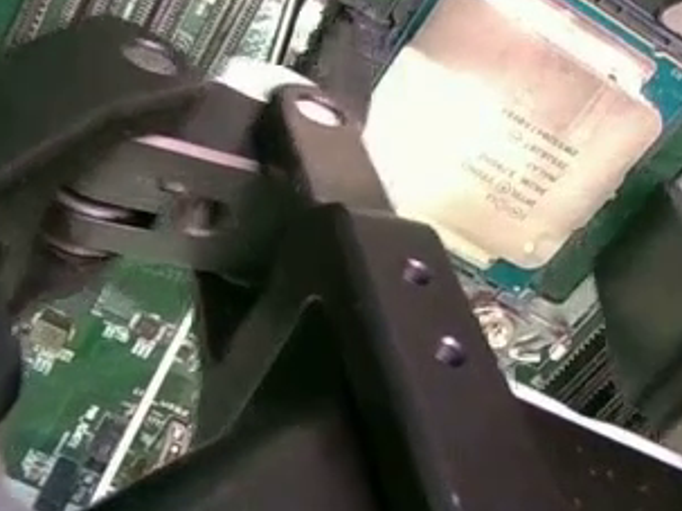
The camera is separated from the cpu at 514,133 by 5.7 in.
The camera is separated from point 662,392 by 4.8 in.
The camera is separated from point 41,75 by 3.8 in.
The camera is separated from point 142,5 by 5.7 in.
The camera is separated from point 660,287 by 5.4 in.
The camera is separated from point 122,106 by 3.9 in.
